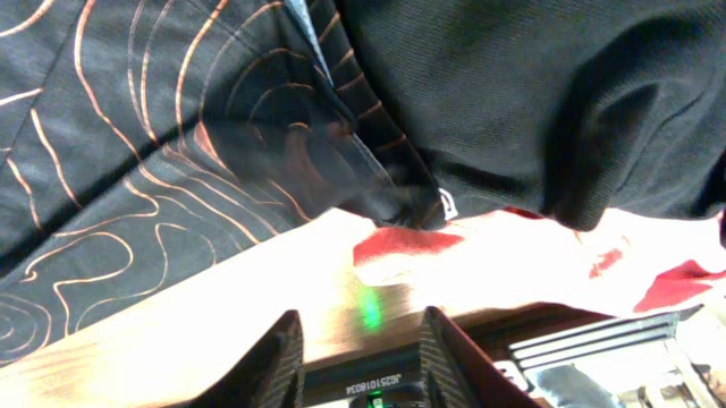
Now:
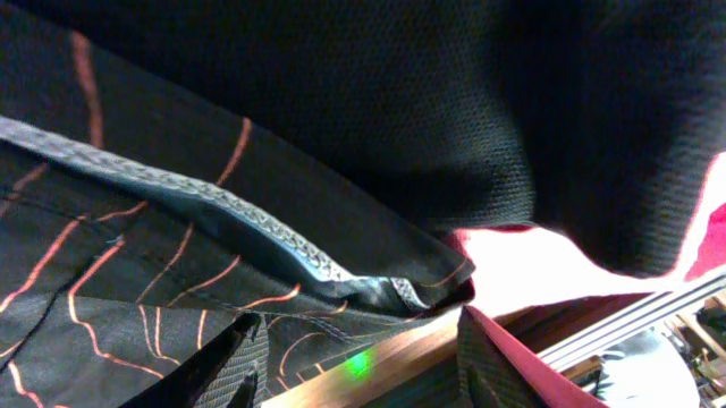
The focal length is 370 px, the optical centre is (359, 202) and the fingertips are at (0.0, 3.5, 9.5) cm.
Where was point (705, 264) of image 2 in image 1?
[650, 303]
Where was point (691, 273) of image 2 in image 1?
[639, 306]
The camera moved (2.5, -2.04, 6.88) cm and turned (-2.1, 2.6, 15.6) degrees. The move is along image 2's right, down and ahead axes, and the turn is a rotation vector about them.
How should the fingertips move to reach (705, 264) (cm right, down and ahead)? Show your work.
Same point in image 1: (650, 303)
Lens distortion: small
Without the rotation = (650, 303) rotated by (2.1, -2.6, -15.6) degrees = (636, 209)
Parallax in x = 636 - 705 = -69 px
Pixels from centre = 636 - 359 = 277 px
Depth = (focal length * move right - pixels from centre * move ahead) / parallax = (370 * 2.5 - 277 * 6.88) / (-69) = (925 - 1905.76) / (-69) = -980.76 / (-69) = 14.2 cm
Right of the camera = (x - centre x) * depth / focal length = (705 - 359) * 14.2 / 370 = 13.3 cm
Down from the camera = (y - centre y) * depth / focal length = (264 - 202) * 14.2 / 370 = 2.4 cm
From the fingertips = (right, down, depth) - fingertips = (13.3, 2.4, 14.2) - (0.0, 3.5, 9.5) = (13.3, -1.1, 4.7) cm
Between the fingers? no
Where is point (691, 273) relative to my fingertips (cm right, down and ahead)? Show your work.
Same point in image 1: (639, 306)
Lens distortion: small
Without the rotation = (639, 306) rotated by (2.1, -2.6, -15.6) degrees = (627, 215)
Parallax in x = 627 - 691 = -64 px
Pixels from centre = 627 - 359 = 268 px
Depth = (focal length * move right - pixels from centre * move ahead) / parallax = (370 * 2.5 - 268 * 6.88) / (-64) = (925 - 1843.84) / (-64) = -918.84 / (-64) = 14.4 cm
Right of the camera ~ 13.1 cm
Down from the camera ~ 2.8 cm
From the fingertips = (right, down, depth) - fingertips = (13.1, 2.8, 14.4) - (0.0, 3.5, 9.5) = (13.1, -0.7, 4.9) cm
Between the fingers? no
